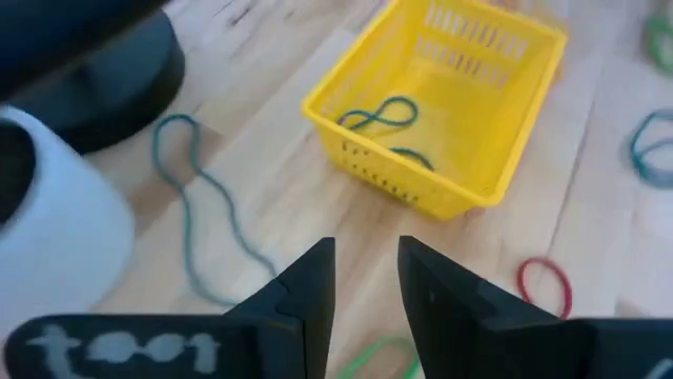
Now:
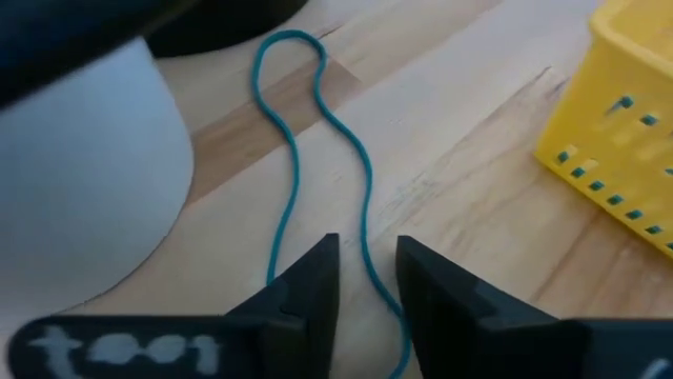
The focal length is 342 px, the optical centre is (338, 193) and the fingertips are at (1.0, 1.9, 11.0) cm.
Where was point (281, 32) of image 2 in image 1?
[166, 117]
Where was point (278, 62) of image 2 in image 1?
[169, 137]
